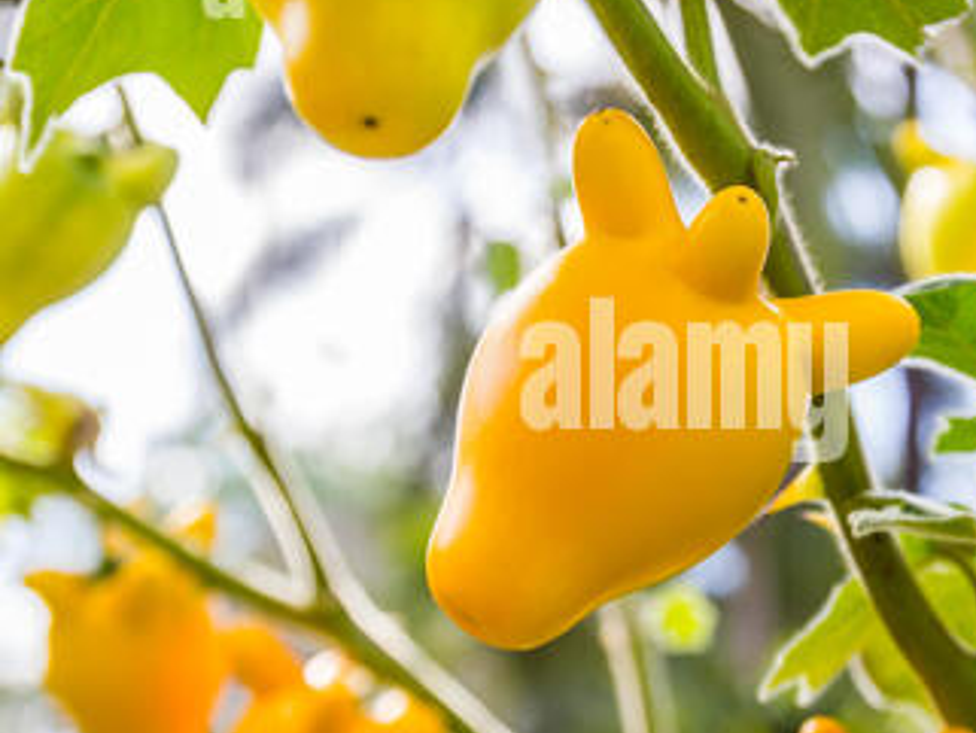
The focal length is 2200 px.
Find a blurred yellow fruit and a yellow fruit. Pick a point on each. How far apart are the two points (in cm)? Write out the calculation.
Blurred yellow fruit: pixel (135, 667), depth ~ 43.5 cm
Yellow fruit: pixel (630, 399), depth ~ 25.7 cm
Offset in the image plane ~ 11.5 cm
Depth offset = 43.5 - 25.7 = 17.8 cm
Total distance = sqrt(offset in the image plane**2 + depth offset**2) = sqrt(11.5**2 + 17.8**2) = 21.2 cm
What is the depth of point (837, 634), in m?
0.341
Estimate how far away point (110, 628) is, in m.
0.440
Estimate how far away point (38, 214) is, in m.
0.330
